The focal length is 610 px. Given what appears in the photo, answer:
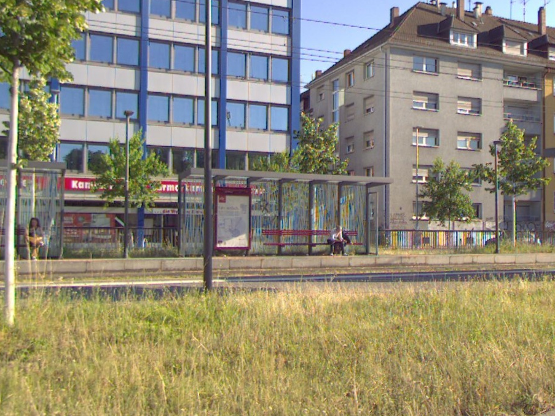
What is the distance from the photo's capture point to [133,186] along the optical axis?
35.0 m

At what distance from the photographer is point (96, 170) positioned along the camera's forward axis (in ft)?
113

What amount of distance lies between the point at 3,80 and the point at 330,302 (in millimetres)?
4673

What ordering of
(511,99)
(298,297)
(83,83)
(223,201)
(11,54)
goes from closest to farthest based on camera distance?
1. (11,54)
2. (298,297)
3. (223,201)
4. (83,83)
5. (511,99)

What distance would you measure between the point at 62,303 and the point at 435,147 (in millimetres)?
42591

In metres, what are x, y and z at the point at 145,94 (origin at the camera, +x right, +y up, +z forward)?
(-8.63, 7.22, 41.01)

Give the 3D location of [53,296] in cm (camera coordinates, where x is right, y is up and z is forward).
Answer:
(-270, -103, 762)

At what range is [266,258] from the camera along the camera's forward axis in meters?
18.7

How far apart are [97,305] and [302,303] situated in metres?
2.56

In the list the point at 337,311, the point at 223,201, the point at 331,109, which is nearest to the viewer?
the point at 337,311

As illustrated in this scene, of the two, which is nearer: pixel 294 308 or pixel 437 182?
pixel 294 308

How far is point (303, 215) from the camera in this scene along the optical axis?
73.2 ft

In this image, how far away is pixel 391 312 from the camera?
25.6 feet

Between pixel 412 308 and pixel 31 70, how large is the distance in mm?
5331

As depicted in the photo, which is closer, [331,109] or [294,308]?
[294,308]

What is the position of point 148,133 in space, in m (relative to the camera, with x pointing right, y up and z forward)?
(-8.11, 4.57, 39.29)

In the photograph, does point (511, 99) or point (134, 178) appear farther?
point (511, 99)

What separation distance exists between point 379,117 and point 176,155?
1564 centimetres

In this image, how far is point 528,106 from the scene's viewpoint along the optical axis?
51649 millimetres

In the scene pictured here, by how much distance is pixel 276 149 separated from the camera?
126 feet

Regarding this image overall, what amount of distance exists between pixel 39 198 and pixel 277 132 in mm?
24546

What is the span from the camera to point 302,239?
71.3 feet

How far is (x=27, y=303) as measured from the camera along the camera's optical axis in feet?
22.4
